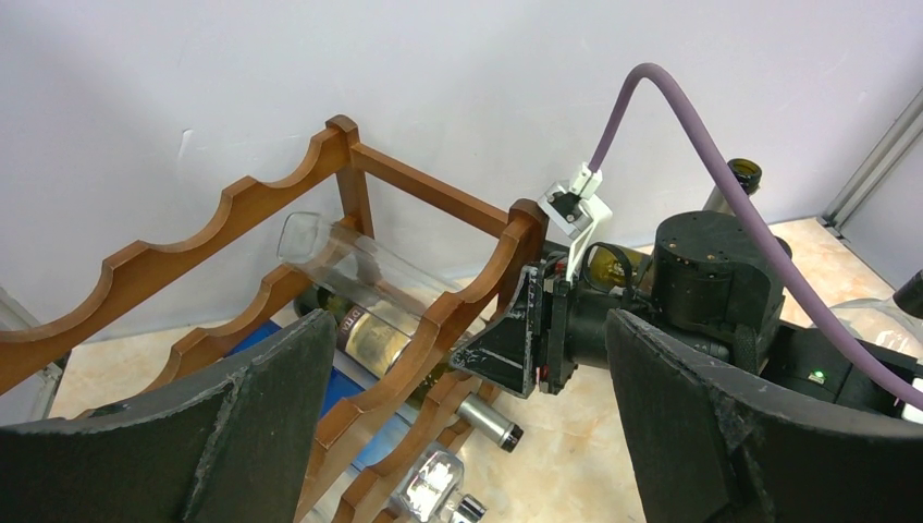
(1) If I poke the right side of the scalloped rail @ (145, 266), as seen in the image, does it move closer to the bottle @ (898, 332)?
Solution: No.
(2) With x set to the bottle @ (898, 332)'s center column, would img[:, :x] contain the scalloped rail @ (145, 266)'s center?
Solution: Yes.
